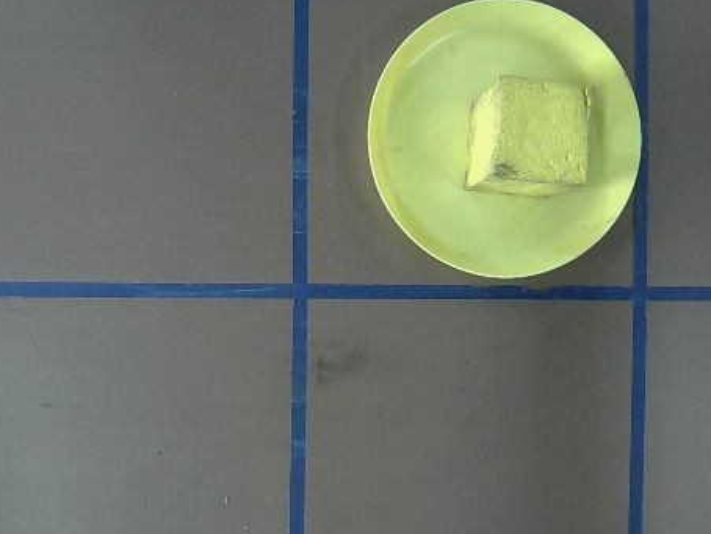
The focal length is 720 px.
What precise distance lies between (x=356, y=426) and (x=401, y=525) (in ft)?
0.25

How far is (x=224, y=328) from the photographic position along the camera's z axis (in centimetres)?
47.9

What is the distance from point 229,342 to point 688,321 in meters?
0.32

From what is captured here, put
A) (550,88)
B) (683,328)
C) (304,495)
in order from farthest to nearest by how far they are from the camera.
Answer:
(683,328)
(304,495)
(550,88)

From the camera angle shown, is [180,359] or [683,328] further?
[683,328]

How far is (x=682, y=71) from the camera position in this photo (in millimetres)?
528

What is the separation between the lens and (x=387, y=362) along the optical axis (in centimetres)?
49.3

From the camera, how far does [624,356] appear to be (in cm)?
51.6

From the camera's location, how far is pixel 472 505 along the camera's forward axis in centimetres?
49.8

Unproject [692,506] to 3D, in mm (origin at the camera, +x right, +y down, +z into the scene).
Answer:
(239, 170, 519)

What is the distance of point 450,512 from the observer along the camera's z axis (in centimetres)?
49.6

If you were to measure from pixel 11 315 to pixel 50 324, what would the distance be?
2.6 centimetres

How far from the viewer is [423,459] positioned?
0.49 meters

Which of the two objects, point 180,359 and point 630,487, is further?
point 630,487

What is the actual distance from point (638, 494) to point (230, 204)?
0.35m

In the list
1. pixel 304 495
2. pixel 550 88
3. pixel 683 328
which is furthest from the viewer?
pixel 683 328

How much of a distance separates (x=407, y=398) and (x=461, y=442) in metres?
0.05

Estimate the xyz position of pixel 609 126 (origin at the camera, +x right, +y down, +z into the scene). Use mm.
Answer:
(172, -95, 510)

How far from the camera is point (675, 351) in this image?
0.52m

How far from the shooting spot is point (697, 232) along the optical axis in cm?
52.6

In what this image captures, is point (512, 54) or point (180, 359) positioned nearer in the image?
point (180, 359)

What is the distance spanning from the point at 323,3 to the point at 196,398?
278 millimetres

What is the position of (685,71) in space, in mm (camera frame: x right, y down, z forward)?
(229, -136, 529)
